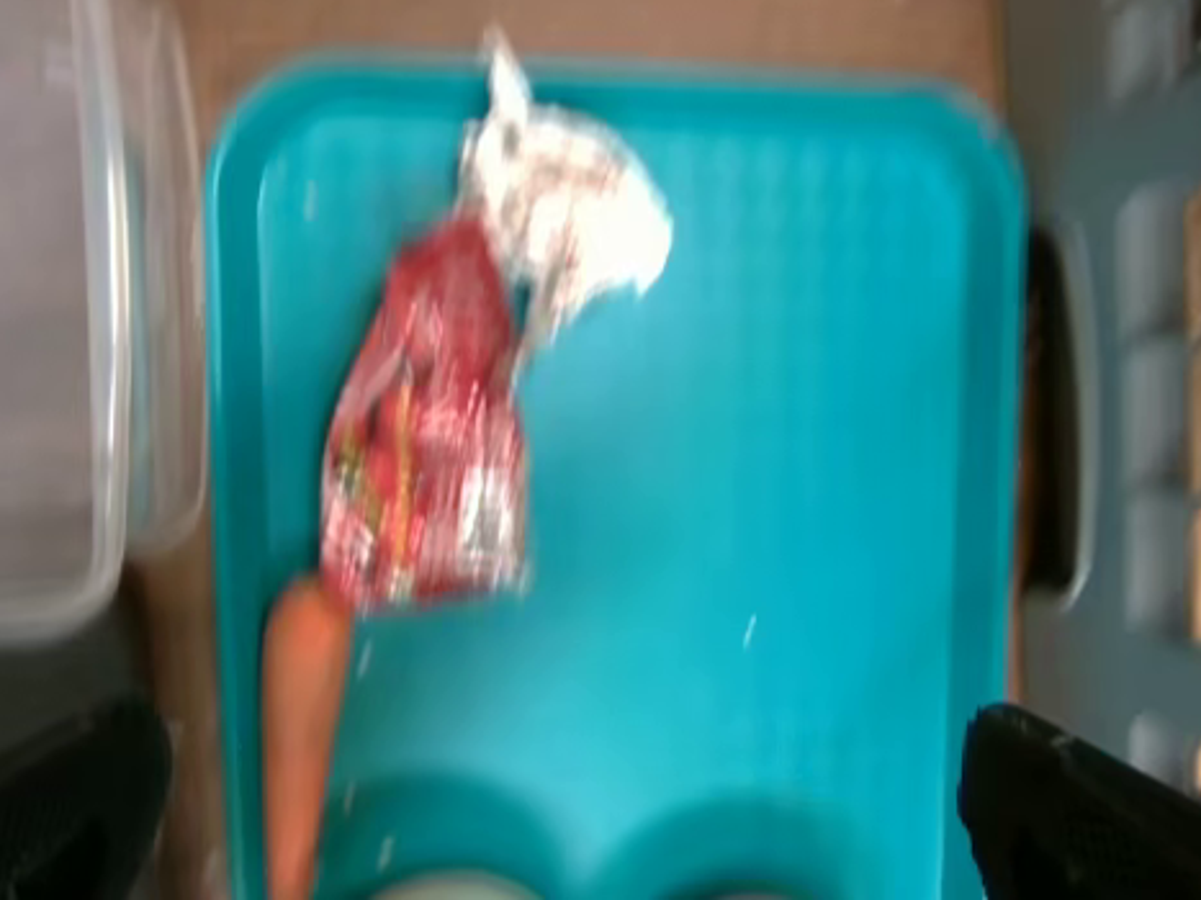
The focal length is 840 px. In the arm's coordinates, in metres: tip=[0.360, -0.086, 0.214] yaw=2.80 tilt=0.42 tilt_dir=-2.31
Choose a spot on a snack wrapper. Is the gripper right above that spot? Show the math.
Snack wrapper: pixel (425, 446)
Going straight down, the gripper lands at: (468, 493)
Offset right in the image ≈ -0.015 m
Offset up in the image ≈ 0.016 m
Image right, in the arm's axes = (cos(yaw), sin(yaw)) = (cos(2.80), sin(2.80)) = (-0.942, 0.335)
Image up, in the arm's axes = (-sin(yaw), cos(yaw)) = (-0.335, -0.942)
Move = offset right × image right + offset up × image up = -0.015 × (-0.942, 0.335) + 0.016 × (-0.335, -0.942) = (0.009, -0.020) m
Goal = tip + move = (0.360, -0.086) + (0.009, -0.020) = (0.369, -0.106) m
Distance to move = √(0.009² + (-0.020)²) = 0.022 m
Lined up (within 0.02 m)? 0.022 ≥ 0.02, so no
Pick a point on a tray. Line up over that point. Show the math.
Tray: pixel (659, 731)
Going straight down, the gripper lands at: (468, 493)
Offset right in the image ≈ 0.077 m
Offset up in the image ≈ -0.100 m
Image right, in the arm's axes = (cos(yaw), sin(yaw)) = (cos(2.80), sin(2.80)) = (-0.942, 0.335)
Image up, in the arm's axes = (-sin(yaw), cos(yaw)) = (-0.335, -0.942)
Move = offset right × image right + offset up × image up = 0.077 × (-0.942, 0.335) + (-0.100) × (-0.335, -0.942) = (-0.039, 0.120) m
Goal = tip + move = (0.360, -0.086) + (-0.039, 0.120) = (0.321, 0.034) m
Distance to move = √((-0.039)² + 0.120²) = 0.126 m
Lined up already (within 0.02 m)? 0.126 ≥ 0.02, so no
